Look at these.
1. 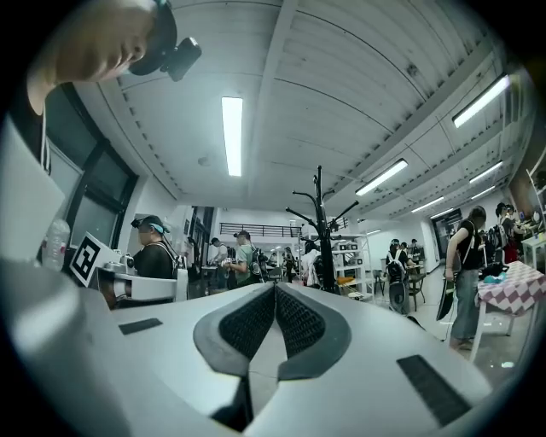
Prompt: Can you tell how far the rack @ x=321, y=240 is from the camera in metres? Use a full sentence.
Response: The distance between the lens and the rack @ x=321, y=240 is 0.64 m.

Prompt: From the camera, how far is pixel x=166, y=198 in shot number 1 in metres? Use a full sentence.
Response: The camera's distance to pixel x=166, y=198 in shot number 1 comes out to 2.44 m.

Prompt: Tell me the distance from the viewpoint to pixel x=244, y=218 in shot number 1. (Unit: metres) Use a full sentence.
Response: From the look of it, pixel x=244, y=218 in shot number 1 is 4.50 m from the camera.

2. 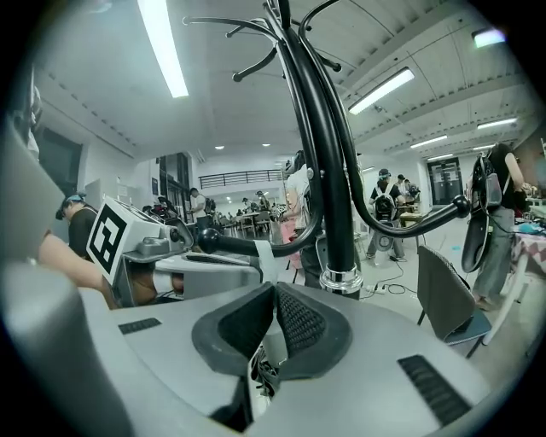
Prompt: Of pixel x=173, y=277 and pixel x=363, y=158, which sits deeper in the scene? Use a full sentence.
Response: Of pixel x=173, y=277 and pixel x=363, y=158, the one sitting further away is pixel x=363, y=158.

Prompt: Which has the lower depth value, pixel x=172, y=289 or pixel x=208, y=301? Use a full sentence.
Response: In this photo, of pixel x=172, y=289 and pixel x=208, y=301, the one closer to the camera is pixel x=208, y=301.

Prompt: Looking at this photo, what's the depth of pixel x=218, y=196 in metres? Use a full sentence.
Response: The camera sees pixel x=218, y=196 at a depth of 3.78 m.

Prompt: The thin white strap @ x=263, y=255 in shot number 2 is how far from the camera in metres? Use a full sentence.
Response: The thin white strap @ x=263, y=255 in shot number 2 lies at roughly 0.11 m from the camera.

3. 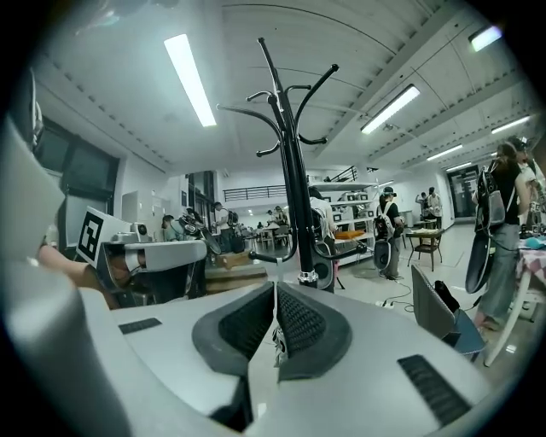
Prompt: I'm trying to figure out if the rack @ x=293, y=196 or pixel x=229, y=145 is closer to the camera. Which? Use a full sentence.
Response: Between the rack @ x=293, y=196 and pixel x=229, y=145, the lens is nearest to the rack @ x=293, y=196.

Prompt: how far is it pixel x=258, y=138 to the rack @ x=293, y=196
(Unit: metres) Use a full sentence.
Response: Measured in 3D, the distance from pixel x=258, y=138 to the rack @ x=293, y=196 is 2.60 m.

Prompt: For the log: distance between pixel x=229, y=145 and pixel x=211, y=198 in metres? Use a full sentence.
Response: The distance separating pixel x=229, y=145 and pixel x=211, y=198 is roughly 2.53 m.

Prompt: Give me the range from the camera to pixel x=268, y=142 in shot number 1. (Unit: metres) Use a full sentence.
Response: Pixel x=268, y=142 in shot number 1 appears at a camera distance of 1.77 m.

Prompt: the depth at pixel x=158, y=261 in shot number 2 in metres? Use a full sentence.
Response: Pixel x=158, y=261 in shot number 2 lies at roughly 0.09 m from the camera.

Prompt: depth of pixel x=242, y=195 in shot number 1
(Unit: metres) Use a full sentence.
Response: Along the camera's viewing axis, pixel x=242, y=195 in shot number 1 is 3.18 m out.

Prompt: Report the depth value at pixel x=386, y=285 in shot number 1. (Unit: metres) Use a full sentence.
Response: The distance from the camera to pixel x=386, y=285 in shot number 1 is 3.09 m.

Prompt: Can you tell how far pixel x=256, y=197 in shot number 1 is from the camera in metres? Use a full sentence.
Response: From the look of it, pixel x=256, y=197 in shot number 1 is 3.34 m from the camera.

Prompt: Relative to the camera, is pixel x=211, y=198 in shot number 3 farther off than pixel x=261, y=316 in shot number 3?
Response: Yes.

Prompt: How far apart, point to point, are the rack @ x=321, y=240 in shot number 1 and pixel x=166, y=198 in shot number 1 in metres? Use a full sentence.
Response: The 3D distance between the rack @ x=321, y=240 in shot number 1 and pixel x=166, y=198 in shot number 1 comes to 3.36 m.

